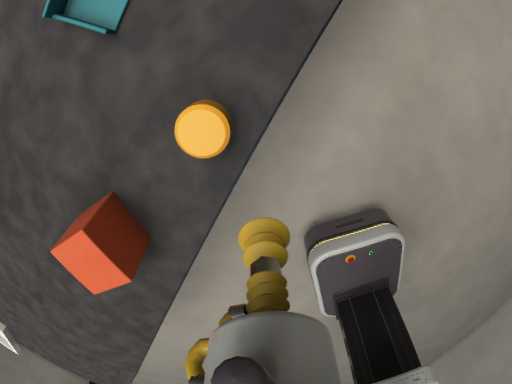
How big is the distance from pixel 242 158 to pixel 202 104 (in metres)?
0.075

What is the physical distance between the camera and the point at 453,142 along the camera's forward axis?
3.527 feet

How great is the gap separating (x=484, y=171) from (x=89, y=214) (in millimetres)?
1835

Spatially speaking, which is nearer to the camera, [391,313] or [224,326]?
[224,326]

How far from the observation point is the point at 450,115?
1.005 meters

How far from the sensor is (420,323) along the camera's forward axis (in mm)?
1969

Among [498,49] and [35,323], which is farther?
[498,49]

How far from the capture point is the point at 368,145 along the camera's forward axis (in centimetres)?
109.6

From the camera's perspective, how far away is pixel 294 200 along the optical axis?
1.235 meters

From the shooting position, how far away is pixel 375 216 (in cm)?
116.5

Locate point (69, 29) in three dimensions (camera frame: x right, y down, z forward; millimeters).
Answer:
(-198, -172, 187)

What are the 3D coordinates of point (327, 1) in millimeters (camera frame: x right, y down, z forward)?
(66, -176, 189)

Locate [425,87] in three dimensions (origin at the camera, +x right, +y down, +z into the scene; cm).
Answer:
(77.5, -47.8, 94.7)

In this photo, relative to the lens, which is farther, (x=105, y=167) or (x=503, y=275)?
(x=503, y=275)

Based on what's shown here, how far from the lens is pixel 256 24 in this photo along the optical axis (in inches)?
7.94

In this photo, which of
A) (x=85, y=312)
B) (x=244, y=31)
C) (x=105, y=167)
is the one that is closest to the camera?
(x=244, y=31)

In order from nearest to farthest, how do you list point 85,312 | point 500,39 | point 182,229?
point 182,229 < point 85,312 < point 500,39

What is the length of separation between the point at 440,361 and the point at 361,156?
3.787 m

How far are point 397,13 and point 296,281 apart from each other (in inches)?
60.25

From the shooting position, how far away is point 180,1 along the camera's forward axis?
7.37 inches

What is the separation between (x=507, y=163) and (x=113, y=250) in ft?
6.614

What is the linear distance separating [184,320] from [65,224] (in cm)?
173.9

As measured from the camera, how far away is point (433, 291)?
1.703 meters
